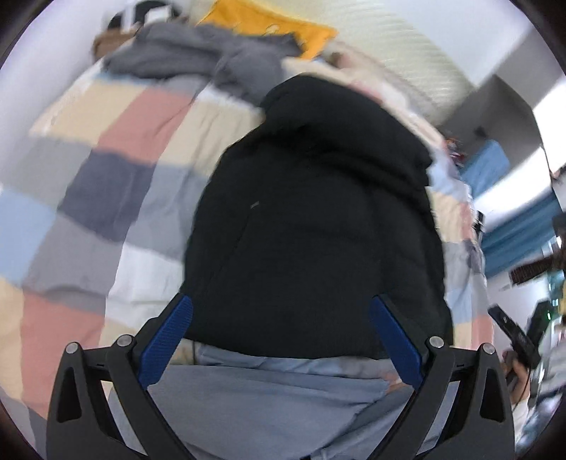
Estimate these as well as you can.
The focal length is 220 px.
Where in the image can you see the patchwork bedspread?
[117, 170]

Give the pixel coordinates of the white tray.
no white tray in view

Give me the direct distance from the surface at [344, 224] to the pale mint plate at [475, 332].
pale mint plate not visible

how far away is the surface at [311, 164] from the camera in this shot
approx. 40.6 cm

